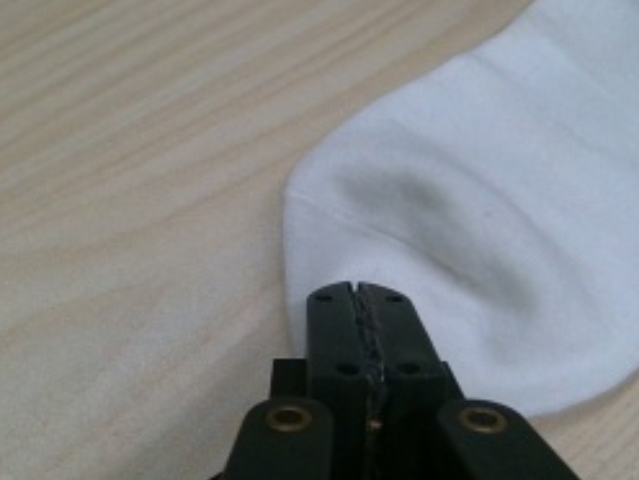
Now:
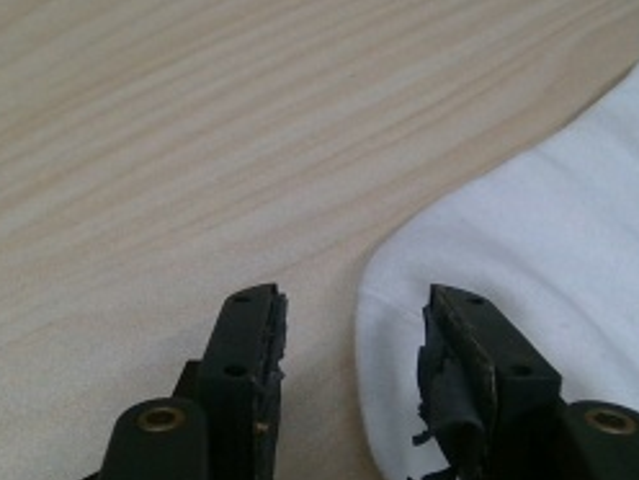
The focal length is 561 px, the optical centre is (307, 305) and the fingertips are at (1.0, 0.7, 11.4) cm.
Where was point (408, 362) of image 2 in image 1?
[337, 262]
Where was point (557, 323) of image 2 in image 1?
[481, 213]
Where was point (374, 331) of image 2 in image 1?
[301, 233]
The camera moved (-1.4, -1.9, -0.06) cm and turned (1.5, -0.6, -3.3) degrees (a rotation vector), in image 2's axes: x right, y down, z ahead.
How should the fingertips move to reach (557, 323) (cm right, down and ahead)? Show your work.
Match in image 1: (481, 213)
Lens distortion: small
With the camera's turn undone = (481, 213) rotated by (-1.5, 0.6, 3.3) degrees = (491, 238)
Parallax in y = 238 - 323 = -85 px
Pixels from centre = 238 - 305 = -67 px
Depth = (focal length · move down - pixels from centre · move ahead) / parallax = (561 · (-1.9) - (-67) · (-0.06)) / (-85) = (-1065.9 - 4.02) / (-85) = -1069.92 / (-85) = 12.6 cm
Right of the camera = (x - centre x) · depth / focal length = (557 - 307) · 12.6 / 561 = 5.6 cm
Down from the camera = (y - centre y) · depth / focal length = (323 - 305) · 12.6 / 561 = 0.4 cm
Offset = (right, down, depth) - fingertips = (5.6, 0.4, 12.6) - (1.0, 0.7, 11.4) = (4.6, -0.3, 1.2) cm
Between the fingers? maybe
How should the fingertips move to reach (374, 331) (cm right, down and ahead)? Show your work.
Match in image 1: (301, 233)
Lens distortion: small
With the camera's turn undone = (301, 233) rotated by (-1.5, 0.6, 3.3) degrees = (311, 248)
Parallax in y = 248 - 331 = -83 px
Pixels from centre = 248 - 305 = -57 px
Depth = (focal length · move down - pixels from centre · move ahead) / parallax = (561 · (-1.9) - (-57) · (-0.06)) / (-83) = (-1065.9 - 3.42) / (-83) = -1069.32 / (-83) = 12.9 cm
Right of the camera = (x - centre x) · depth / focal length = (374 - 307) · 12.9 / 561 = 1.5 cm
Down from the camera = (y - centre y) · depth / focal length = (331 - 305) · 12.9 / 561 = 0.6 cm
Offset = (right, down, depth) - fingertips = (1.5, 0.6, 12.9) - (1.0, 0.7, 11.4) = (0.5, -0.1, 1.5) cm
Between the fingers? no
